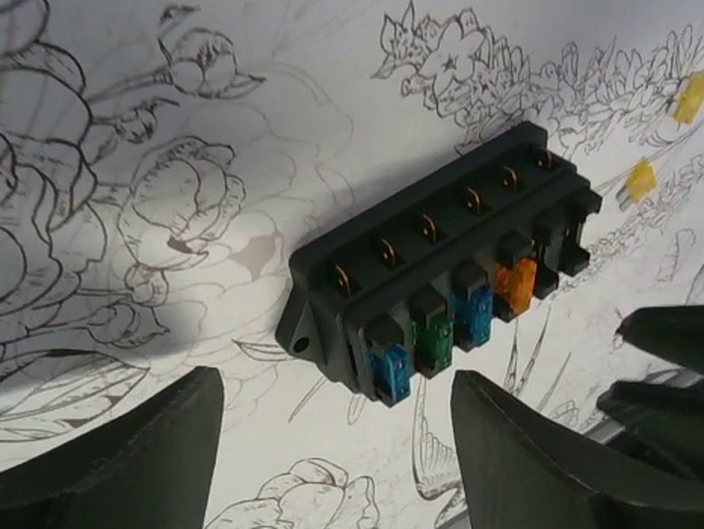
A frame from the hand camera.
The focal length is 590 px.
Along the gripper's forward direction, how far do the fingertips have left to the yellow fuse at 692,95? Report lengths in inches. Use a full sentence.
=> Projected onto the approach axis, the distance from the fingertips to the yellow fuse at 692,95 comes to 5.5 inches.
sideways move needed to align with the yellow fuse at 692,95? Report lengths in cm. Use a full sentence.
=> In the left-right direction, the yellow fuse at 692,95 is displaced from the claw by 15.0 centimetres right.
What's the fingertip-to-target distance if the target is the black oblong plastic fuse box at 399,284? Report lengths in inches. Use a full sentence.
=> The separation between the fingertips and the black oblong plastic fuse box at 399,284 measures 1.3 inches.
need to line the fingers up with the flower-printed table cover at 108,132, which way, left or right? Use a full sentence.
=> Relative to my fingers, the flower-printed table cover at 108,132 is on my left.
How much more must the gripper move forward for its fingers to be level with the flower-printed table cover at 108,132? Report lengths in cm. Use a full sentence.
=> The approach-axis offset between the TCP and the flower-printed table cover at 108,132 is 1.7 centimetres.
